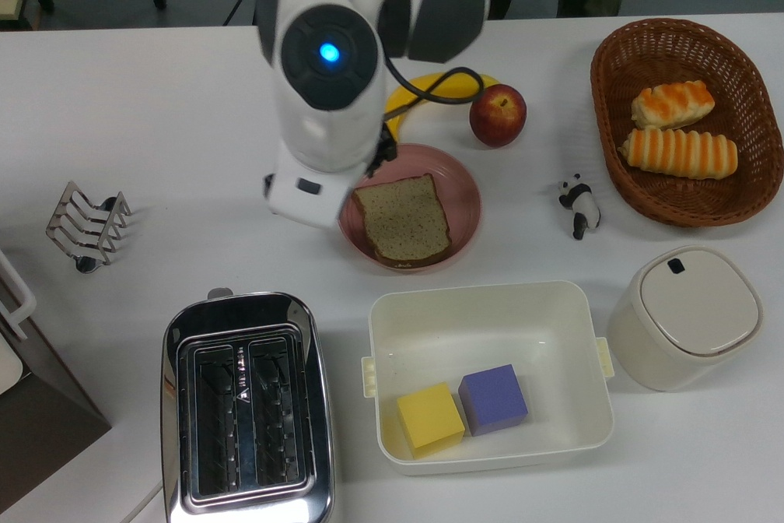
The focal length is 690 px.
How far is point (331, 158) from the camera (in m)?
0.58
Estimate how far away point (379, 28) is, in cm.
53.6
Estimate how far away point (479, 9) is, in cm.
54.3
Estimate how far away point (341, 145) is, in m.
0.53
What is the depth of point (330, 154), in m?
0.56
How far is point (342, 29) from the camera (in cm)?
47.4
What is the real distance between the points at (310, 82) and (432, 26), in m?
0.12
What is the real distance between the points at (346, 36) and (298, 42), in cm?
3.3
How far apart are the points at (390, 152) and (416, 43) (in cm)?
20.8
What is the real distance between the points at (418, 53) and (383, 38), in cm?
3.4
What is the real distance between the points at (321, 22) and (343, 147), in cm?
10.0
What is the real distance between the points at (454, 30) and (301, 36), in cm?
13.2
